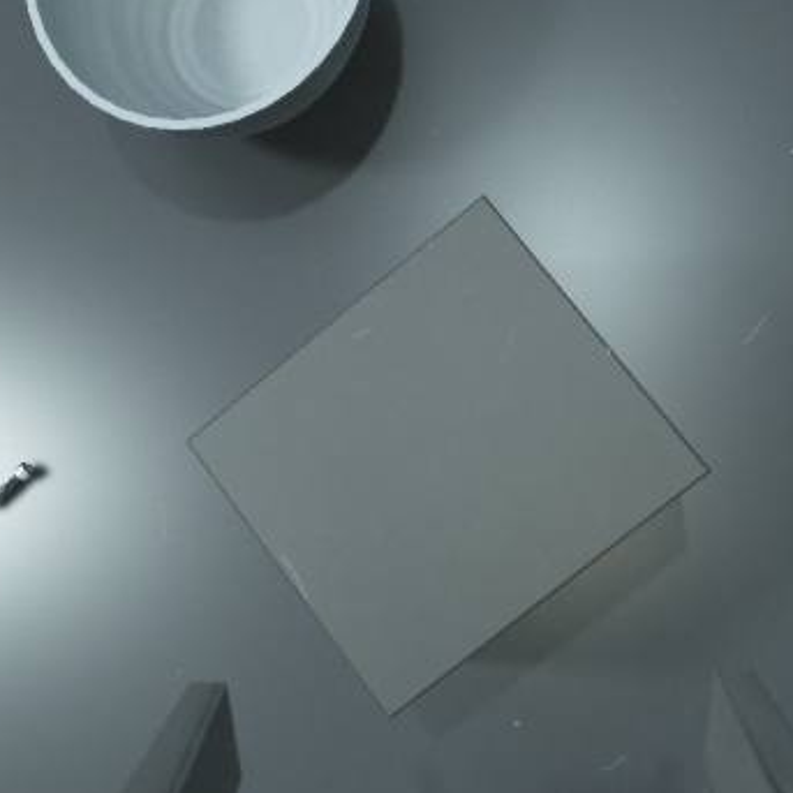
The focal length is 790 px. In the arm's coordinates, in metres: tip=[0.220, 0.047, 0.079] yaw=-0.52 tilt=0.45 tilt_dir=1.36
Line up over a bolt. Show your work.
Bolt: pixel (10, 486)
Going straight down, the gripper lands at: (539, 583)
Error right in the picture ≈ -0.196 m
Error up in the picture ≈ 0.036 m
Picture right, in the arm's axes = (cos(yaw), sin(yaw)) = (cos(-0.52), sin(-0.52)) = (0.868, -0.497)
Picture up, in the arm's axes = (-sin(yaw), cos(yaw)) = (0.497, 0.868)
Move = error right · picture right + error up · picture up = -0.196 · (0.868, -0.497) + 0.036 · (0.497, 0.868) = (-0.152, 0.129) m
Goal = tip + move = (0.220, 0.047) + (-0.152, 0.129) = (0.068, 0.176) m
Length of the move = √((-0.152)² + 0.129²) = 0.199 m
Lined up already (within 0.02 m)? 0.199 ≥ 0.02, so no
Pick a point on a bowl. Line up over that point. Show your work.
Bowl: pixel (199, 5)
Going straight down, the gripper lands at: (539, 583)
Error right in the picture ≈ -0.122 m
Error up in the picture ≈ 0.213 m
Picture right, in the arm's axes = (cos(yaw), sin(yaw)) = (cos(-0.52), sin(-0.52)) = (0.868, -0.497)
Picture up, in the arm's axes = (-sin(yaw), cos(yaw)) = (0.497, 0.868)
Move = error right · picture right + error up · picture up = -0.122 · (0.868, -0.497) + 0.213 · (0.497, 0.868) = (0.000, 0.246) m
Goal = tip + move = (0.220, 0.047) + (0.000, 0.246) = (0.220, 0.293) m
Length of the move = √(0.000² + 0.246²) = 0.246 m
Lined up already (within 0.02 m)? 0.246 ≥ 0.02, so no
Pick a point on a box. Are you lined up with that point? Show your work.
Box: pixel (445, 456)
Going straight down, the gripper lands at: (539, 583)
Error right in the picture ≈ -0.019 m
Error up in the picture ≈ 0.042 m
Picture right, in the arm's axes = (cos(yaw), sin(yaw)) = (cos(-0.52), sin(-0.52)) = (0.868, -0.497)
Picture up, in the arm's axes = (-sin(yaw), cos(yaw)) = (0.497, 0.868)
Move = error right · picture right + error up · picture up = -0.019 · (0.868, -0.497) + 0.042 · (0.497, 0.868) = (0.004, 0.046) m
Goal = tip + move = (0.220, 0.047) + (0.004, 0.046) = (0.224, 0.093) m
Length of the move = √(0.004² + 0.046²) = 0.046 m
Lined up (within 0.02 m)? 0.046 ≥ 0.02, so no
